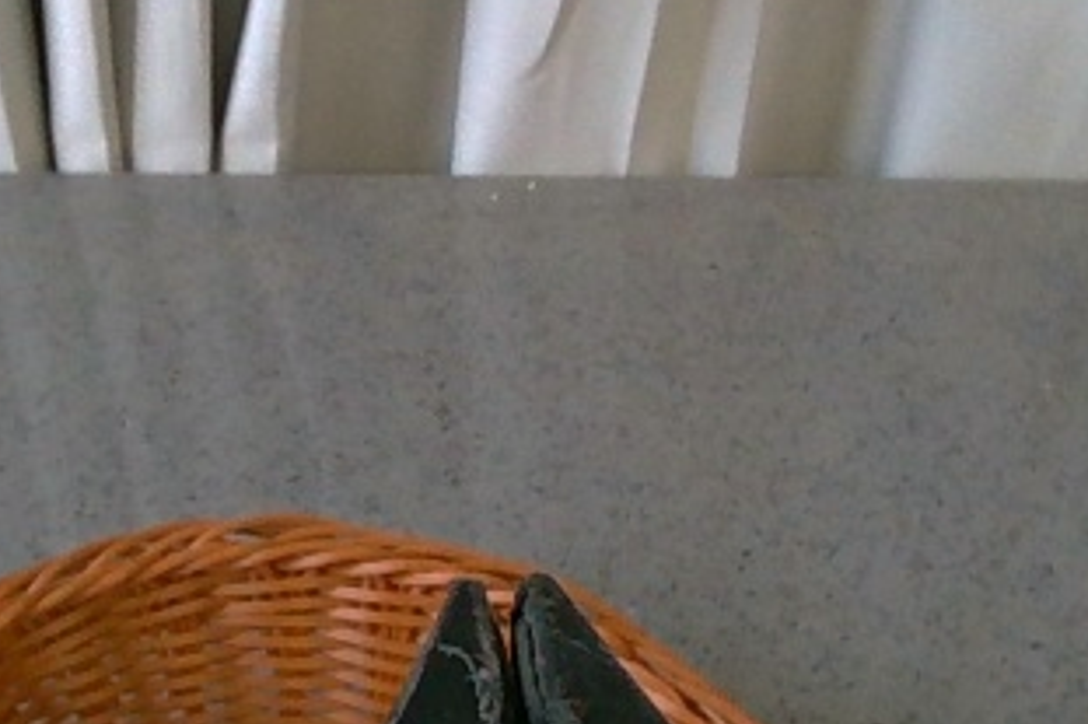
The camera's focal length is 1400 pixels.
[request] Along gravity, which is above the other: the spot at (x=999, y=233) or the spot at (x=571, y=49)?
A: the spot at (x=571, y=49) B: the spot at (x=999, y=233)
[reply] A
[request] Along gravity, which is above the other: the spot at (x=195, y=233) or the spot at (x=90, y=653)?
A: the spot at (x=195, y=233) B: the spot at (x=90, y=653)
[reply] B
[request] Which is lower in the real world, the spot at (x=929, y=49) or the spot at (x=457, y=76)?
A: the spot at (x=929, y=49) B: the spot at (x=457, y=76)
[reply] B
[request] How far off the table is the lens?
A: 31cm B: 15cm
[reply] A
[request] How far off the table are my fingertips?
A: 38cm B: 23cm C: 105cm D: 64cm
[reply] B
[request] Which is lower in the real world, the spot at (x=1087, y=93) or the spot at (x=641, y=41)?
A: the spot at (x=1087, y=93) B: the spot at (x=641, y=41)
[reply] A
